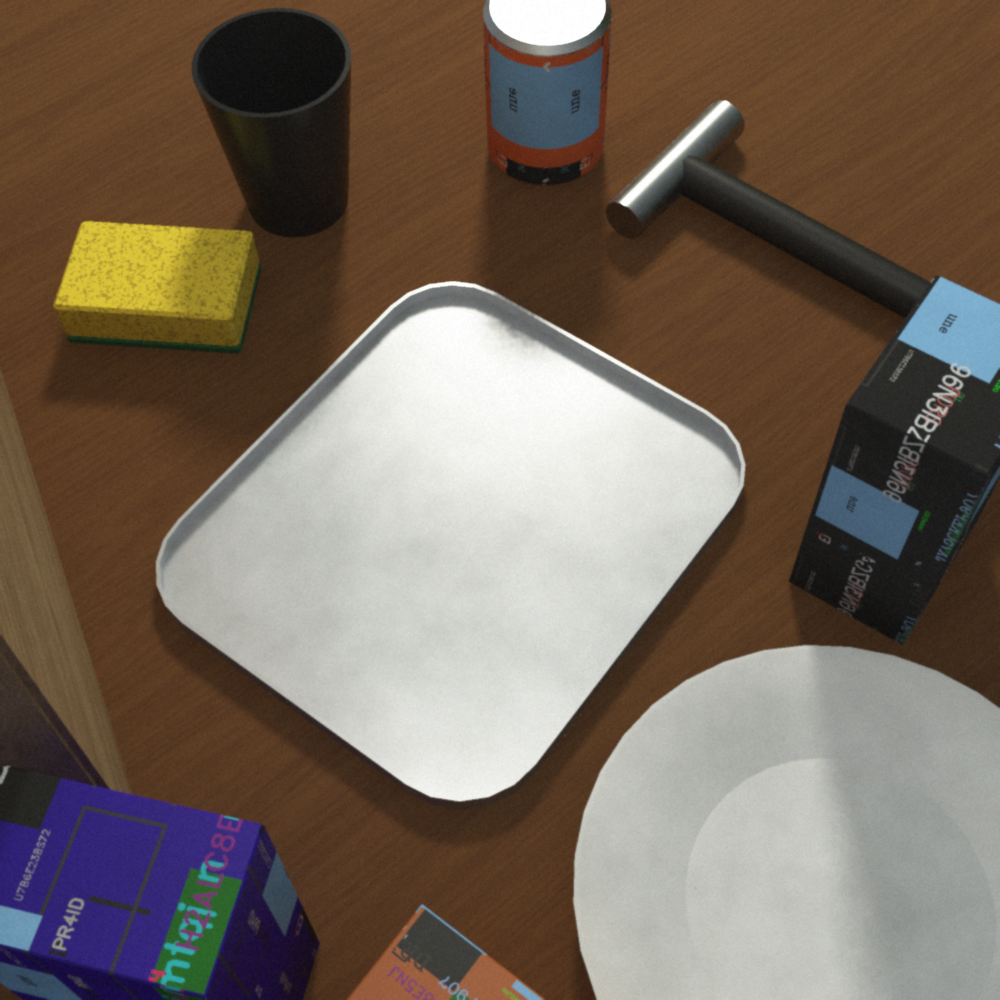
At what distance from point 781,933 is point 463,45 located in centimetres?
61.4

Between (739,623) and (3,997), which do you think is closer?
(3,997)

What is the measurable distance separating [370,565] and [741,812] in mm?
226

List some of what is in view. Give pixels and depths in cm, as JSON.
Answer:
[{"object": "sponge", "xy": [159, 287], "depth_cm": 80.5}, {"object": "box", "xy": [909, 465], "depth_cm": 60.6}]

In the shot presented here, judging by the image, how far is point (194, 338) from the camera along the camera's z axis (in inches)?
31.93

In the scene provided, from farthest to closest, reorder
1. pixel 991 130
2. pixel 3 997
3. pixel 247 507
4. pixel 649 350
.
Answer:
pixel 991 130, pixel 649 350, pixel 247 507, pixel 3 997

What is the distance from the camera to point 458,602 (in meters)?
0.729

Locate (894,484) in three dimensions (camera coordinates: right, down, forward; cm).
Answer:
(17.3, -0.7, 62.2)

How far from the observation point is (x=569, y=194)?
0.883m

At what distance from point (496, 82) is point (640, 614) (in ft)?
1.084

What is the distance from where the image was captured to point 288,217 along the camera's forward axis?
84.9cm

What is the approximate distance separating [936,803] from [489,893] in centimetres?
21.4

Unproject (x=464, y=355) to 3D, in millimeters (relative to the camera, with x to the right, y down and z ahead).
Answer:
(-20, -83, 814)

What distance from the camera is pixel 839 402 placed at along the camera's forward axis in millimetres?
795

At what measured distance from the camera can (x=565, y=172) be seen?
87.4cm

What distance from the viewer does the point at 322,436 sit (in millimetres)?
785

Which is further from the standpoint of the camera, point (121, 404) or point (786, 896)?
point (121, 404)

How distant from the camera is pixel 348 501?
0.763 m
